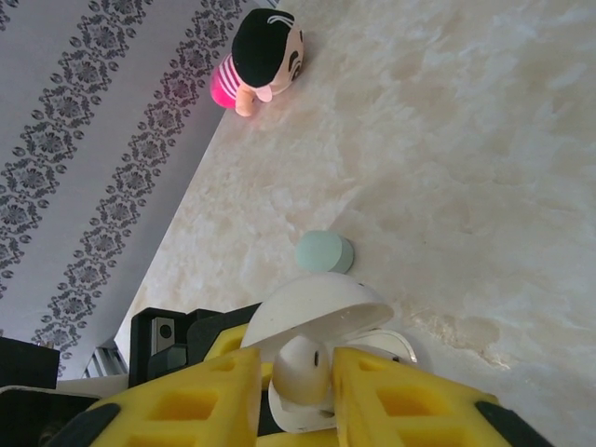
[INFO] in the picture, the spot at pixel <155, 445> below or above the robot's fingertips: below
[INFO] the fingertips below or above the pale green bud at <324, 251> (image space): below
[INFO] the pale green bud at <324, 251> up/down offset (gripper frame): 3.8 inches down
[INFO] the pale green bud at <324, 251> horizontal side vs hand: right
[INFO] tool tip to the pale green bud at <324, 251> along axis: 9.0 inches
